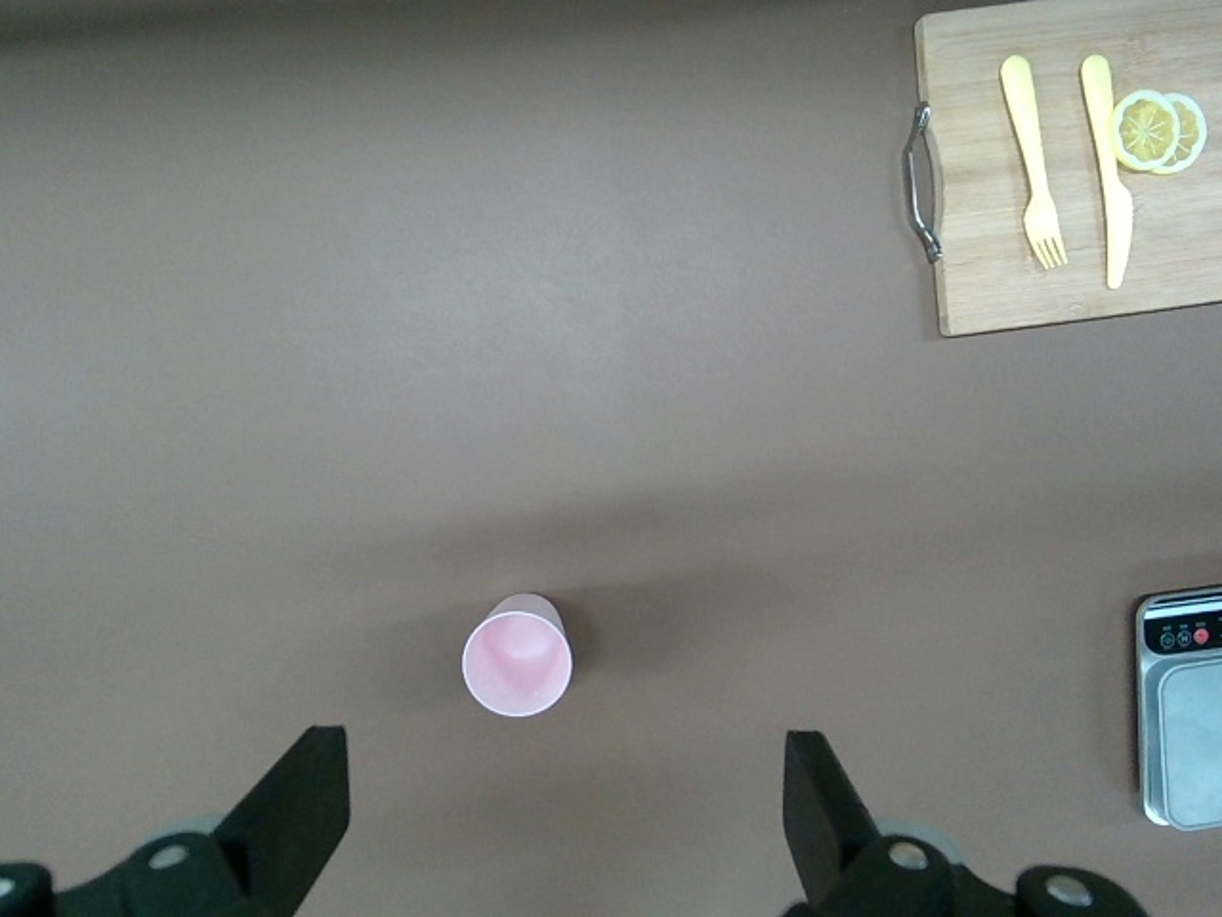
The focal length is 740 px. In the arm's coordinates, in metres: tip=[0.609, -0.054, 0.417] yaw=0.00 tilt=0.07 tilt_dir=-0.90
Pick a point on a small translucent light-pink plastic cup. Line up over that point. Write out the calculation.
Small translucent light-pink plastic cup: at (516, 658)
Where the gripper would land: (580, 469)
Gap right in the image ≈ -0.055 m
Gap up in the image ≈ -0.146 m
Image right, in the arm's axes = (cos(yaw), sin(yaw)) = (cos(0.00), sin(0.00)) = (1.000, 0.000)
Image up, in the arm's axes = (-sin(yaw), cos(yaw)) = (0.000, 1.000)
Move = gap right × image right + gap up × image up = -0.055 × (1.000, 0.000) + (-0.146) × (0.000, 1.000) = (-0.055, -0.146) m
New position = tip + move = (0.609, -0.054) + (-0.055, -0.146) = (0.554, -0.200) m
Distance to move = √((-0.055)² + (-0.146)²) = 0.156 m
Lined up to begin with (within 0.02 m)? 0.156 ≥ 0.02, so no
